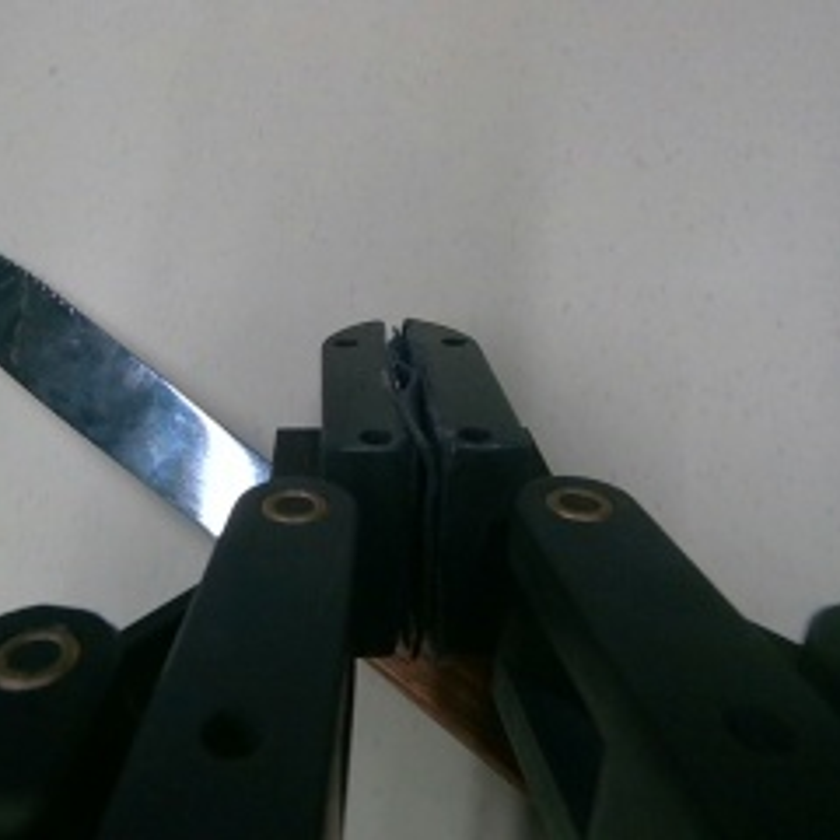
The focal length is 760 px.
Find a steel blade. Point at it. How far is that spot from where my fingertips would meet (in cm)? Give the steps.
Where the fingertips would meet: pixel (376, 387), depth ~ 10.8 cm
Steel blade: pixel (89, 376), depth ~ 12.3 cm
Ahead = object depth - fingertip depth = 12.3 - 10.8 = 1.5 cm
Right of the fingertips ~ -4.6 cm
Down from the fingertips ~ -0.3 cm
Straight-line distance = sqrt(ahead**2 + right**2 + down**2) = sqrt(1.5**2 + (-4.6)**2 + (-0.3)**2) = 4.8 cm
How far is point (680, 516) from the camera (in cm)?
9.8
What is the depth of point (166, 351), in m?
0.12
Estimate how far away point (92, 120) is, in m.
0.14
